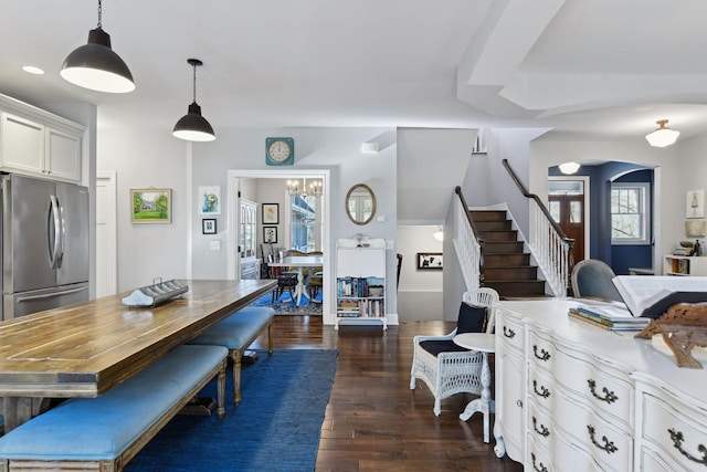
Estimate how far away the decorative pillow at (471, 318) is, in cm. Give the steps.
Edge pixels: (463, 301), (463, 333)
True size ≈ 23.9 cm
Size in the image = 333 − 301 = 32 px
Focal length ≈ 380 px
Distance = focal length × true size / size in the image = 380 × 23.9 / 32 = 283.8 cm
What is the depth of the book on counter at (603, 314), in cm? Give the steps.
Edge pixels: (577, 303), (644, 328)
True size ≈ 30.7 cm
Size in the image = √((644 − 577)² + (328 − 303)²) = 72 px
Distance = focal length × true size / size in the image = 380 × 30.7 / 72 = 162.0 cm
